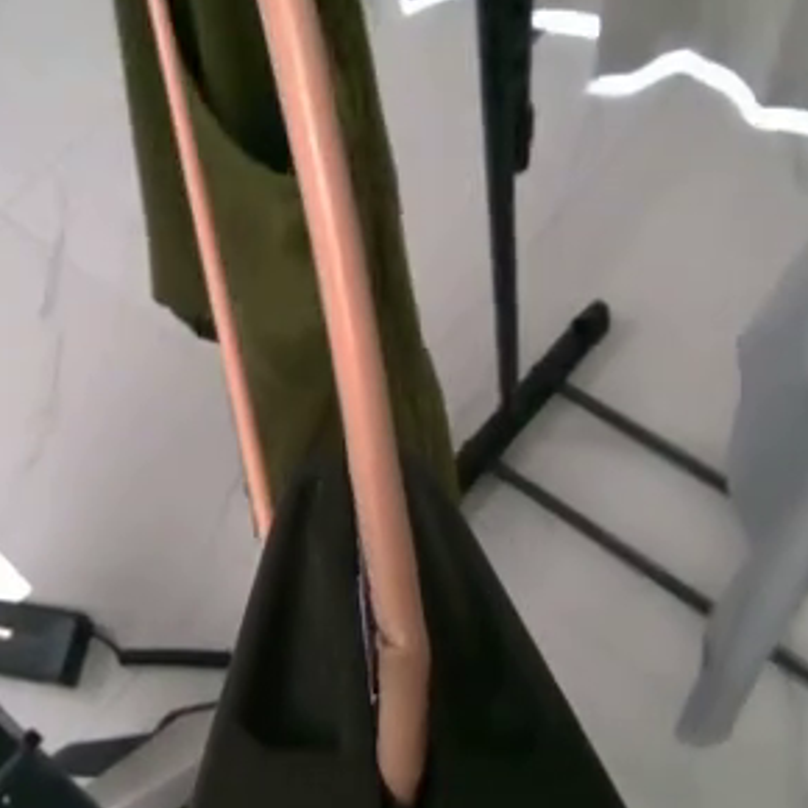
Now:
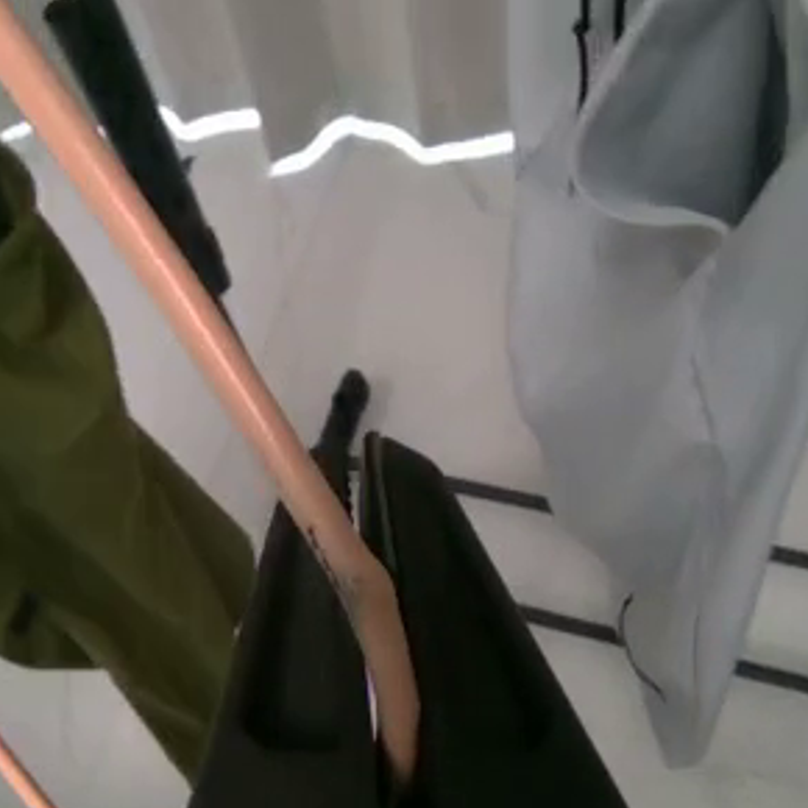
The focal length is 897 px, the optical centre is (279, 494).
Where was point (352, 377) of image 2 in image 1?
[598, 308]
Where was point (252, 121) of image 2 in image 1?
[591, 29]
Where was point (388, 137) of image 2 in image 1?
[725, 87]
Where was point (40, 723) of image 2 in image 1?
[195, 521]
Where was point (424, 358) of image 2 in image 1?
[677, 315]
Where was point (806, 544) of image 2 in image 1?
out of view
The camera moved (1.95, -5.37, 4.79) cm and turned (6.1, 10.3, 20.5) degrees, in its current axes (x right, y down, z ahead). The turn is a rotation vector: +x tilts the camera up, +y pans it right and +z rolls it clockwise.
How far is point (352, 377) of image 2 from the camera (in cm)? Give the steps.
Same point in image 1: (598, 308)
Lens distortion: small
Without the rotation = (598, 308) rotated by (-6.1, -10.3, -20.5) degrees = (361, 343)
Parallax in y = 343 − 377 = -34 px
Pixels from centre = 343 − 494 = -151 px
Depth = (focal length × move down − pixels from centre × move ahead) ÷ parallax = (897 × (-5.37) − (-151) × 4.79) ÷ (-34) = (-4816.89 − (-723.29)) ÷ (-34) = -4093.6 ÷ (-34) = 120.4 cm
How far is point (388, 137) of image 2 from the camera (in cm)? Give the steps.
Same point in image 1: (725, 87)
Lens distortion: too large to triangulate
Depth ≈ 139.9 cm
